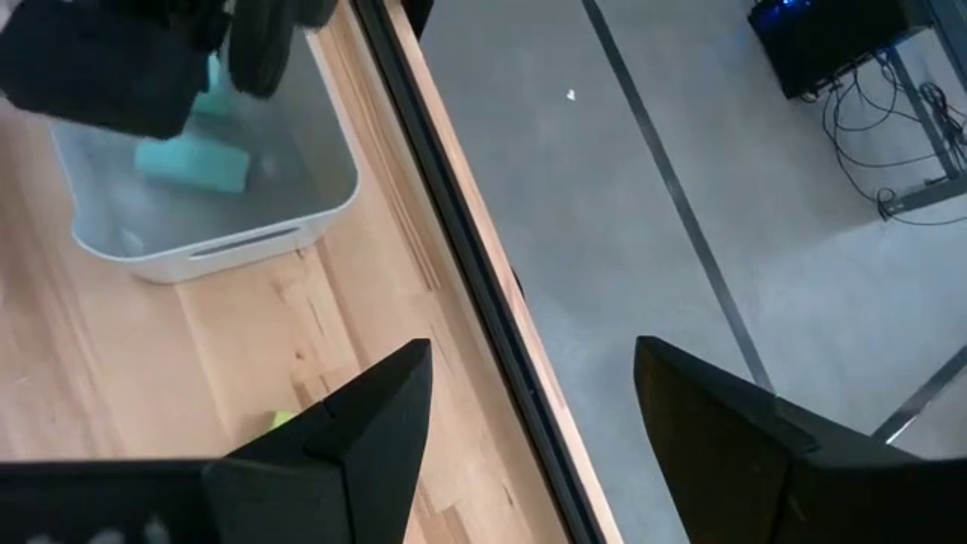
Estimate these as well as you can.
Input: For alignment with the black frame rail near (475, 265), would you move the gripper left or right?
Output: left
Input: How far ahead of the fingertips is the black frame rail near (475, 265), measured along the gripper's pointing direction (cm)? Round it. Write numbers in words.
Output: twenty-six centimetres
